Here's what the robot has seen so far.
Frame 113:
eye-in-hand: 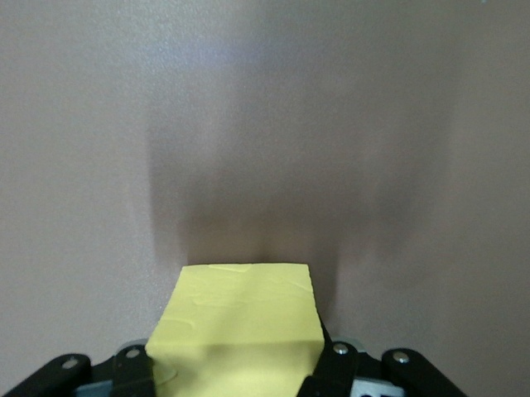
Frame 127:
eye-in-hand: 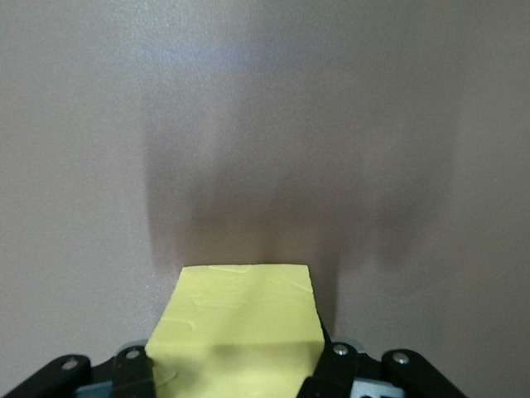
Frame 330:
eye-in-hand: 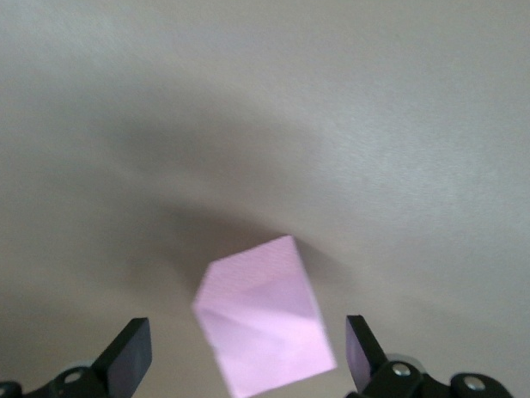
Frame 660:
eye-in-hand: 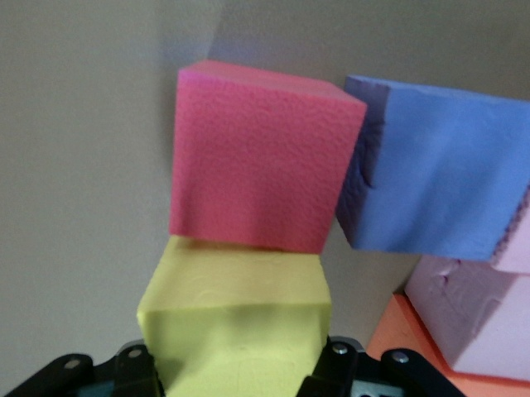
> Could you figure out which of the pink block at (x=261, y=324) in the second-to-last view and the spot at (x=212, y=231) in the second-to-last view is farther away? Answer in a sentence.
That would be the spot at (x=212, y=231) in the second-to-last view.
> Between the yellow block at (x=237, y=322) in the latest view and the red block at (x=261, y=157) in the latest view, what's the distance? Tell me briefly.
Around 0.054 metres.
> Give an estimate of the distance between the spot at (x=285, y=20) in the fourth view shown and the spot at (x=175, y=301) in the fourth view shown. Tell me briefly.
About 0.125 metres.
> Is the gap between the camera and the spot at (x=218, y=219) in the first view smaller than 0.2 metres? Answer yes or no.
yes
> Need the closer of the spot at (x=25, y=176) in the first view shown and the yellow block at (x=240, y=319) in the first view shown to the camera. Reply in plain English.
Should be the yellow block at (x=240, y=319) in the first view shown.
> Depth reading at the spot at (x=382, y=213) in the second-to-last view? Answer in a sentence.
That's 0.218 metres.
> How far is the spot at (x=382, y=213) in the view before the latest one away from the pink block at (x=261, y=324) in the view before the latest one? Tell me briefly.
Approximately 0.107 metres.
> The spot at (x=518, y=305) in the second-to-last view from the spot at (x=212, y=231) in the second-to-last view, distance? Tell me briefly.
Estimated: 0.219 metres.
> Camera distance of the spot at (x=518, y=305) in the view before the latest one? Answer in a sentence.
It's about 0.226 metres away.
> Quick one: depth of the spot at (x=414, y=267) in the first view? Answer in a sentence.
It's about 0.174 metres away.
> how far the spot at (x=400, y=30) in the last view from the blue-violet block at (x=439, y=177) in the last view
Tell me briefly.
Close to 0.078 metres.
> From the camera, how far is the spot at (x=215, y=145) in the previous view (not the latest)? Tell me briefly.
Looks like 0.215 metres.
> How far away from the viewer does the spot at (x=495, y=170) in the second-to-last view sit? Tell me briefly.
Somewhere near 0.210 metres.
